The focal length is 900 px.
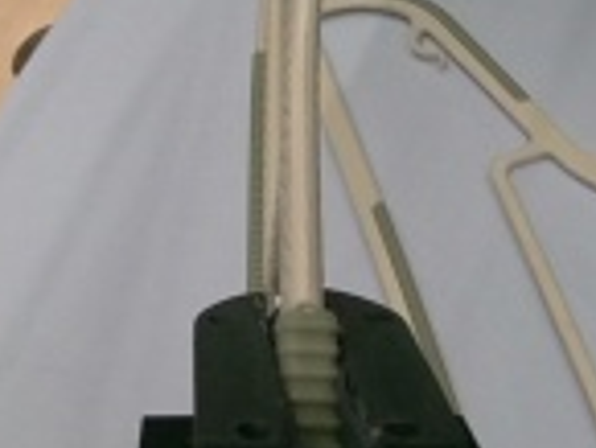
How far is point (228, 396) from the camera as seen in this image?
8.6cm

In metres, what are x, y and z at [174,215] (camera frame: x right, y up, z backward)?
(-0.059, 0.003, -0.424)

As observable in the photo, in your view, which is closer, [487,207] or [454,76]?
[487,207]

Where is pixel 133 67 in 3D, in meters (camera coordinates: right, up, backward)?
(-0.090, 0.084, -0.486)

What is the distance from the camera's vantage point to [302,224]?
0.12 m

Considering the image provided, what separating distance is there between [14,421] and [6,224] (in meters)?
0.11

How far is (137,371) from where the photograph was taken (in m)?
0.38

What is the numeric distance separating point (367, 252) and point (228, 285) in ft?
0.20

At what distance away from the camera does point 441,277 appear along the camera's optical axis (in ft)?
1.22

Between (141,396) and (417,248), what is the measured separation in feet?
0.43

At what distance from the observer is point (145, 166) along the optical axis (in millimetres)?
446

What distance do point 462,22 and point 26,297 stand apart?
0.804ft

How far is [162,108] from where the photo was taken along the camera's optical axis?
1.520 ft

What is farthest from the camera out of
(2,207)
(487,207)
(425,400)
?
(2,207)

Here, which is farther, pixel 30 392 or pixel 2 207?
pixel 2 207

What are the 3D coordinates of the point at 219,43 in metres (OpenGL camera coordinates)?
(-0.042, 0.094, -0.479)

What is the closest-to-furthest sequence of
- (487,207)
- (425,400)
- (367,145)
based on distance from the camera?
(425,400) → (487,207) → (367,145)

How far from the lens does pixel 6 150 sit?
1.563ft

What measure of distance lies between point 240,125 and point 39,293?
0.13m

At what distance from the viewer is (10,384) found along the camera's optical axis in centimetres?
39.3

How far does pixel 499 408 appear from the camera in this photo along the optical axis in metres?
0.34

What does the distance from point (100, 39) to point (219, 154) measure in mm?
122
